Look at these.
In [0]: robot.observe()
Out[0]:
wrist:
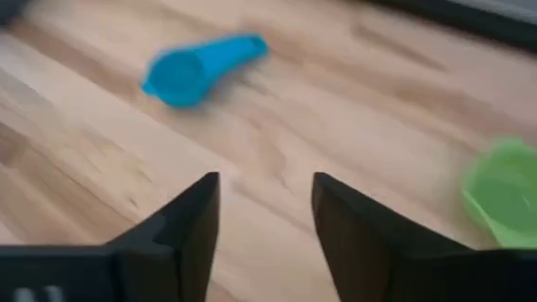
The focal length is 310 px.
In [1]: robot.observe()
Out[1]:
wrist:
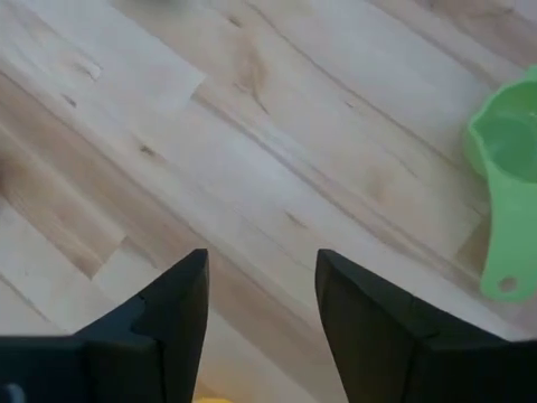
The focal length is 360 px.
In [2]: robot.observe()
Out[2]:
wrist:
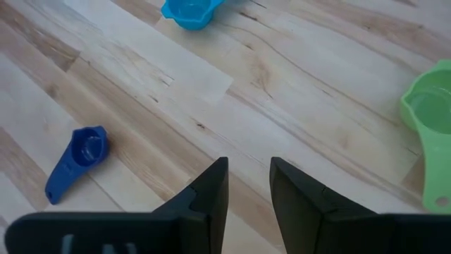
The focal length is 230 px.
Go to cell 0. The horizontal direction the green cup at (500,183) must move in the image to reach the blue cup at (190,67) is left.
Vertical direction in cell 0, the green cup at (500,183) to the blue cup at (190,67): up.
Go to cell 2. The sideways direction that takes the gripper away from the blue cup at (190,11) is right.
